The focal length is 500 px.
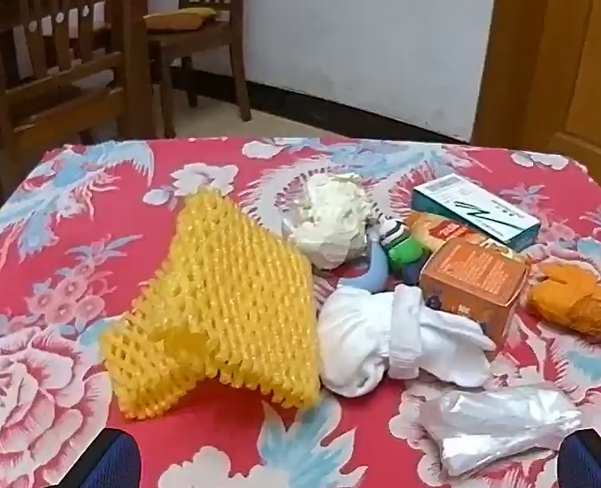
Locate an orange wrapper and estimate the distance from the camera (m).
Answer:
[576,303], 0.255 m

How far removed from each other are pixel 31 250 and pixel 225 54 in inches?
73.97

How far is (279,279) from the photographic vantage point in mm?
221

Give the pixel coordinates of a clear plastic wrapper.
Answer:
(491, 424)

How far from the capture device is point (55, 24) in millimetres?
937

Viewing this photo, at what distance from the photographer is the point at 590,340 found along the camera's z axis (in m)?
0.264

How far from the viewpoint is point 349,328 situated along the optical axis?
0.229 metres

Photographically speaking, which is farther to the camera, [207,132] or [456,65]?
[207,132]

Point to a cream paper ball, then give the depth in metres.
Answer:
[333,218], 0.299 metres

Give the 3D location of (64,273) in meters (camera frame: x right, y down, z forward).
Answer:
(-0.164, 0.017, 0.319)

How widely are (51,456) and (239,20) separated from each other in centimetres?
183.4

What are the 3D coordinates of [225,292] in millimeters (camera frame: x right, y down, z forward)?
(-29, 19, 193)

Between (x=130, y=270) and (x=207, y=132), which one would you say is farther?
(x=207, y=132)

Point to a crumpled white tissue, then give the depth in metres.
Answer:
(402, 339), 0.222 metres

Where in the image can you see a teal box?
(475, 210)

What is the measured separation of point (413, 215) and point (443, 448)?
0.205 metres

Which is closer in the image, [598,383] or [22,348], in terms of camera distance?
[598,383]

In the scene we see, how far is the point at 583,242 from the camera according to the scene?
13.93 inches

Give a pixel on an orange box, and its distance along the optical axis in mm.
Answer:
(475, 283), 241 mm

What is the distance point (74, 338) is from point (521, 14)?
1458mm

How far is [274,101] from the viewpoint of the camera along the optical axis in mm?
2015

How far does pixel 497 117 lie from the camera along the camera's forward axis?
4.703ft

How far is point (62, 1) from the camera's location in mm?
916
